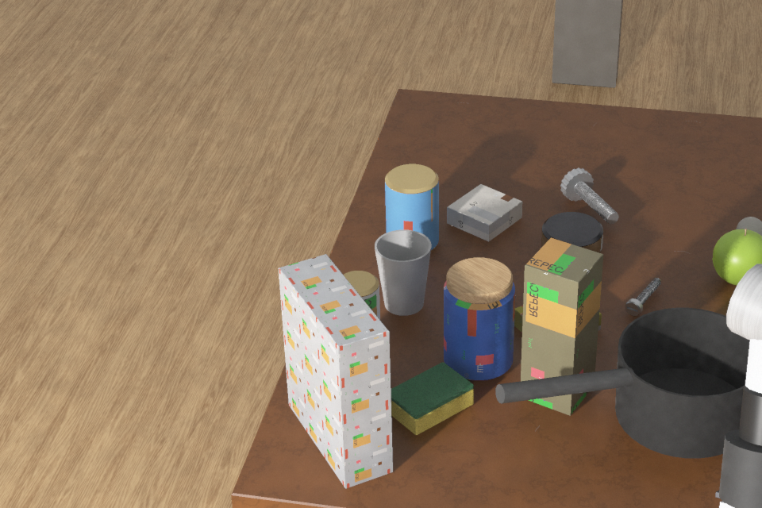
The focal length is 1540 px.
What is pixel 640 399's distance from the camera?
5.841ft

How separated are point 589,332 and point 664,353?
13.5cm

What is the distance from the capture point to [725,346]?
6.162 ft

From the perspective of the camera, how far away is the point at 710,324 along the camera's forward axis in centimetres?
187.6

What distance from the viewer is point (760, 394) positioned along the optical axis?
1.39 m

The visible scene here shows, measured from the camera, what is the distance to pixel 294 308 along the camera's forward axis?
1758 mm

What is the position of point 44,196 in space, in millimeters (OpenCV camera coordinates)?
(-794, -136, 3620)

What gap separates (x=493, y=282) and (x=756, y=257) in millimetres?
396

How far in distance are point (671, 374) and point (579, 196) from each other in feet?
1.36

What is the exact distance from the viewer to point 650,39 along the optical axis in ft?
13.80

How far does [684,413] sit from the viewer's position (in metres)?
1.76

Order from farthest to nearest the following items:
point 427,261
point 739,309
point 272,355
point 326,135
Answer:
point 326,135 > point 272,355 > point 427,261 > point 739,309

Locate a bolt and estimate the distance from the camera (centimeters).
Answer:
(583, 190), 222.0 centimeters

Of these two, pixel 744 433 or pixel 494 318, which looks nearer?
pixel 744 433

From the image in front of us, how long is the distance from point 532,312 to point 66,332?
1.61 m

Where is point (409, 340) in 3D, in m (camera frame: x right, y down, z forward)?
(0.037, 0.113, 1.990)

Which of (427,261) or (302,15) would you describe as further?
(302,15)

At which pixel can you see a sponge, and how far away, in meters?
(430,398), 1.847 meters

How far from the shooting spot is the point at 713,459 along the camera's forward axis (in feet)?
5.88
